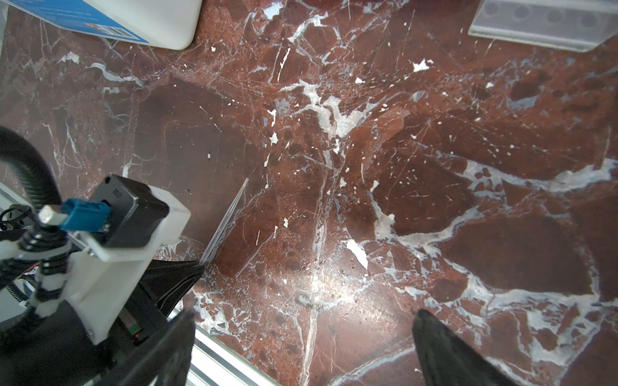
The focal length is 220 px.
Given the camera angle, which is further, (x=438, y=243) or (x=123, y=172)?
(x=123, y=172)

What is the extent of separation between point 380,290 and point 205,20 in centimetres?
33.0

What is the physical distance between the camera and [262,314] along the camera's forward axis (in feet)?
0.750

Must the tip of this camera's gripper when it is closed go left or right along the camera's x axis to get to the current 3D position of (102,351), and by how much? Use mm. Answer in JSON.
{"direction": "left", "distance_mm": 129}

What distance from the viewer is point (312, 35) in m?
0.212

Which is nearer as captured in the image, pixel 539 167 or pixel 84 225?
pixel 84 225

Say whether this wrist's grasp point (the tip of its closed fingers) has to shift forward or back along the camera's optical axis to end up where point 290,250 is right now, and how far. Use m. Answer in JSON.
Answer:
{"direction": "forward", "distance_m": 0.125}

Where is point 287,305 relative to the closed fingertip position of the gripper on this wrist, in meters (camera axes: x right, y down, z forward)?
(-0.012, 0.054, 0.125)

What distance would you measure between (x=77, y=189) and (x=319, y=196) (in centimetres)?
37.5

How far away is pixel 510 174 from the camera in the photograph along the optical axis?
163 millimetres

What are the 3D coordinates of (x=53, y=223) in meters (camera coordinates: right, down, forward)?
(-0.127, 0.014, 0.112)

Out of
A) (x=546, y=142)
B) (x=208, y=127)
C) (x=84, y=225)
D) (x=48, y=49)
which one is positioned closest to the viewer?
(x=84, y=225)

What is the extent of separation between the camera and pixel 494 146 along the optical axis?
16.6cm

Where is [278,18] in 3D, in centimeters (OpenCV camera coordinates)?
(-2.3, -16.9, 22.3)

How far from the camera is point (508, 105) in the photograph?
0.536ft

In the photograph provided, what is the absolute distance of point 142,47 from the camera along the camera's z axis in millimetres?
286

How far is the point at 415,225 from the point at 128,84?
0.383 m

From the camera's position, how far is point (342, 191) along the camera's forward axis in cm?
20.3

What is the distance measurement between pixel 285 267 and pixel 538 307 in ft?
0.651

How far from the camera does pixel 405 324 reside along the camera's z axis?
0.608ft

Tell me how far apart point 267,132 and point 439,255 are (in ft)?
0.621

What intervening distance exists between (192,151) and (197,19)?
14.2cm

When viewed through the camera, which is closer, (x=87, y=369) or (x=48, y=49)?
(x=87, y=369)

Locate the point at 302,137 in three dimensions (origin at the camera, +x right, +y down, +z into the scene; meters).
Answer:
(0.001, -0.052, 0.215)

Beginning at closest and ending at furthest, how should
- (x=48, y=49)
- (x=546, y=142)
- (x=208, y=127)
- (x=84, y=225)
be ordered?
(x=84, y=225), (x=546, y=142), (x=208, y=127), (x=48, y=49)

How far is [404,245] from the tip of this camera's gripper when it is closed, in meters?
0.128

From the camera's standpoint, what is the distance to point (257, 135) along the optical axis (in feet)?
0.759
